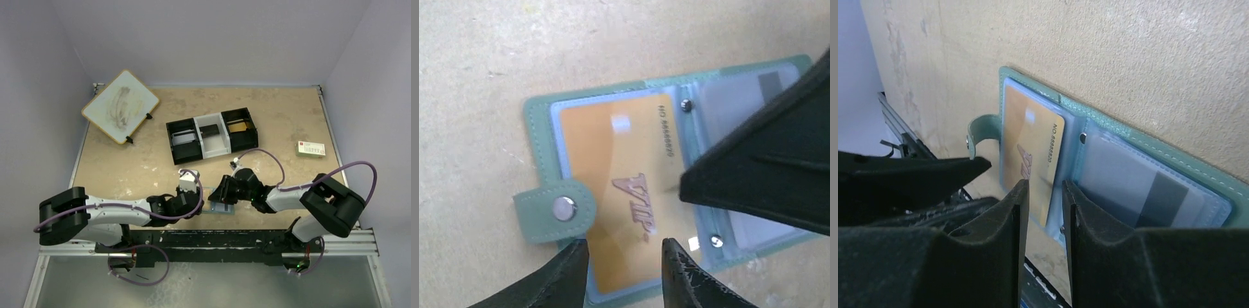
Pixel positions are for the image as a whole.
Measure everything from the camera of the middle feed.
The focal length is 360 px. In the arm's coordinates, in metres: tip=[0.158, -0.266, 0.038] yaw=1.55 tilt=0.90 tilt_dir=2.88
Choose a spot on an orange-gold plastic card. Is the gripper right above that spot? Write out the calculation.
Orange-gold plastic card: at (620, 179)
Spot straight below the gripper: (611, 239)
Gap right in the image ~ 0.004 m
Gap up in the image ~ 0.029 m
Image right, in the arm's axes = (cos(yaw), sin(yaw)) = (cos(1.55), sin(1.55)) = (0.021, 1.000)
Image up, in the arm's axes = (-sin(yaw), cos(yaw)) = (-1.000, 0.021)
Move = gap right * image right + gap up * image up = 0.004 * (0.021, 1.000) + 0.029 * (-1.000, 0.021) = (-0.029, 0.005) m
New position = tip + move = (0.158, -0.266) + (-0.029, 0.005) = (0.129, -0.261) m
Length of the move = sqrt((-0.029)**2 + 0.005**2) = 0.029 m
Lined up (within 0.02 m)? 0.029 >= 0.02, so no
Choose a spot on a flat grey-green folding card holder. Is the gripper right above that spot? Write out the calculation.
Flat grey-green folding card holder: at (540, 146)
Spot straight below the gripper: (611, 239)
Gap right in the image ~ -0.034 m
Gap up in the image ~ 0.043 m
Image right, in the arm's axes = (cos(yaw), sin(yaw)) = (cos(1.55), sin(1.55)) = (0.021, 1.000)
Image up, in the arm's axes = (-sin(yaw), cos(yaw)) = (-1.000, 0.021)
Move = gap right * image right + gap up * image up = -0.034 * (0.021, 1.000) + 0.043 * (-1.000, 0.021) = (-0.044, -0.033) m
New position = tip + move = (0.158, -0.266) + (-0.044, -0.033) = (0.114, -0.299) m
Length of the move = sqrt((-0.044)**2 + (-0.033)**2) = 0.055 m
Lined up (within 0.02 m)? 0.055 >= 0.02, so no
